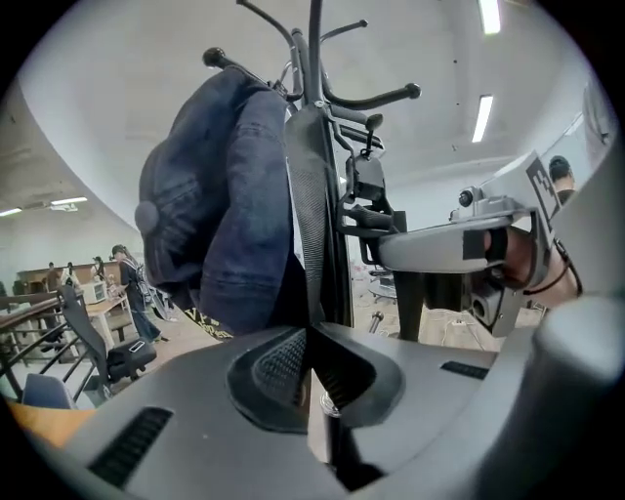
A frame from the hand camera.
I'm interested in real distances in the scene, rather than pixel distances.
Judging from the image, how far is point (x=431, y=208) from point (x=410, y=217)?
roughly 0.56 m
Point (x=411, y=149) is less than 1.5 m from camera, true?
no
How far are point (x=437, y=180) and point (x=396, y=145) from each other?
roughly 1.35 m
